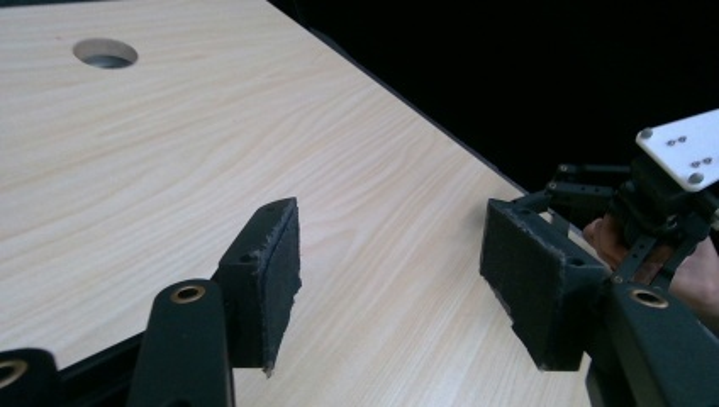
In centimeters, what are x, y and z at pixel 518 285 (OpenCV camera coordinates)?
(3.6, 1.9, 8.3)

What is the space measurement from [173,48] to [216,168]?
17.1 centimetres

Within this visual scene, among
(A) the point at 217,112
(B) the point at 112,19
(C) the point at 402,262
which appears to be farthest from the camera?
(B) the point at 112,19

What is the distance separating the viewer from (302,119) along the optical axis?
37.4 centimetres

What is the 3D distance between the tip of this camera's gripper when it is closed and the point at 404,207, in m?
0.231

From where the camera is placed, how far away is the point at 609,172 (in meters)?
0.305

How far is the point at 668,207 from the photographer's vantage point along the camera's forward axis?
25.6cm

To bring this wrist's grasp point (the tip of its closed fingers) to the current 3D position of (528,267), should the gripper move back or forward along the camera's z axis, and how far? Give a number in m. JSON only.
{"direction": "back", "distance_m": 0.034}

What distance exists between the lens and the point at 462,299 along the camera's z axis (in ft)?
0.978

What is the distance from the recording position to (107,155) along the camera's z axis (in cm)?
26.9

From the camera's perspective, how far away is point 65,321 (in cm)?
19.5

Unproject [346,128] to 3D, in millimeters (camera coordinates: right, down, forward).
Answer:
(-14, -80, 389)

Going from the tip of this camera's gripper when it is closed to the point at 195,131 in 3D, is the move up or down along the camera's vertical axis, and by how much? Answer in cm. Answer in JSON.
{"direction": "up", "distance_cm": 6.9}

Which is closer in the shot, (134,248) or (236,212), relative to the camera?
(134,248)

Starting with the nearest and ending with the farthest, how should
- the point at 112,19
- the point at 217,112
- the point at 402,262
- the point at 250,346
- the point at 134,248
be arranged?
the point at 250,346 → the point at 134,248 → the point at 402,262 → the point at 217,112 → the point at 112,19

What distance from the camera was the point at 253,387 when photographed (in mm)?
207

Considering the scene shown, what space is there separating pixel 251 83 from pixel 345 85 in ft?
0.369

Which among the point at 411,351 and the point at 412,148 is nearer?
the point at 411,351

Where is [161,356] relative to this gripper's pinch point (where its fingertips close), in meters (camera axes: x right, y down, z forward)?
(-0.038, 0.014, -0.062)

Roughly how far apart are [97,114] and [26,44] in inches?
3.94

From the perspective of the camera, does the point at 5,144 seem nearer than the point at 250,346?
No

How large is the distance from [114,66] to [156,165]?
0.145 m

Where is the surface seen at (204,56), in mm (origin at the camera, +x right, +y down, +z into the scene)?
(-162, -154, 383)

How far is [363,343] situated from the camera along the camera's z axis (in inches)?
9.68

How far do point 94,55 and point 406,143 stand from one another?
318 mm

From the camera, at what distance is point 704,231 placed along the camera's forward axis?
25.6 cm
